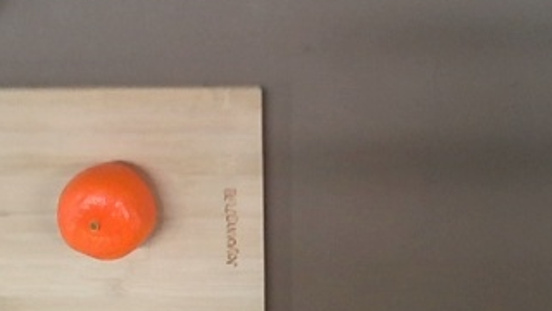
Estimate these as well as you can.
Q: Set the gripper width for the orange @ (106, 213): how wide is it?
A: 75mm
B: 154mm
A: A
Q: The orange @ (106, 213) is how far from the camera?
A: 505mm
B: 269mm
A: A
Q: Between the orange @ (106, 213) and the bamboo cutting board @ (187, 294), how far is it?
A: 123mm
B: 85mm
A: A
